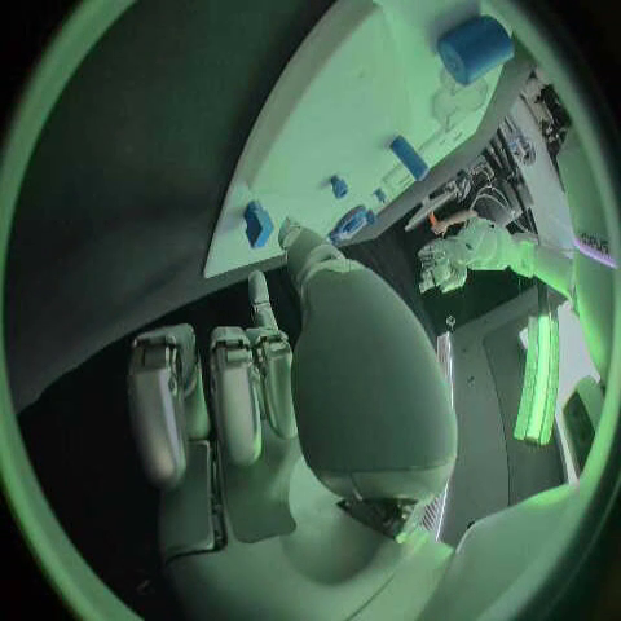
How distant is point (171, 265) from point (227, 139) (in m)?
0.103

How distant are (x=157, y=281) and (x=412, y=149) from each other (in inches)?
10.05

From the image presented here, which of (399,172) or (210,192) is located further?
(399,172)

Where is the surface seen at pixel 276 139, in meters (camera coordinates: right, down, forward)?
(-0.016, -0.072, 0.074)

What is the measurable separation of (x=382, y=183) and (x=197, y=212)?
26.2cm

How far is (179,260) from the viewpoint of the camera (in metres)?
0.130

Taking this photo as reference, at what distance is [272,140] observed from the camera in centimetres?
7.6

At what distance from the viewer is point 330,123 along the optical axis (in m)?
0.080

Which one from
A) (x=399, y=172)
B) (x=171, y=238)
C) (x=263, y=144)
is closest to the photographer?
(x=263, y=144)

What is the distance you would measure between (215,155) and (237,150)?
0.014 m

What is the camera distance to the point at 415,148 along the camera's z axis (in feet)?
0.564

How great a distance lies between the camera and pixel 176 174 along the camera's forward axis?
0.069 metres

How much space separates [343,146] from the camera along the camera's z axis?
0.342ft

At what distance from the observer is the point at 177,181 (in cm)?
7.4

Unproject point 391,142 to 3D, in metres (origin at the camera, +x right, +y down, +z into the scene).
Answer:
(0.080, -0.126, 0.123)

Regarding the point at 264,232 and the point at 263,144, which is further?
the point at 264,232

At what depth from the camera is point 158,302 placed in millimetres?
153

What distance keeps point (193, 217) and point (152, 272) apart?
0.058m

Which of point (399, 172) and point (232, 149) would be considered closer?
point (232, 149)

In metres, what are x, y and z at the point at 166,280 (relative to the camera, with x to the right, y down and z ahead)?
(-0.135, -0.024, 0.136)

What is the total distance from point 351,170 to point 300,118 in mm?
87

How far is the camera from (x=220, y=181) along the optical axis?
0.096 meters

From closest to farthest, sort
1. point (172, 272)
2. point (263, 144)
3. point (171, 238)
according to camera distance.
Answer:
point (263, 144)
point (171, 238)
point (172, 272)
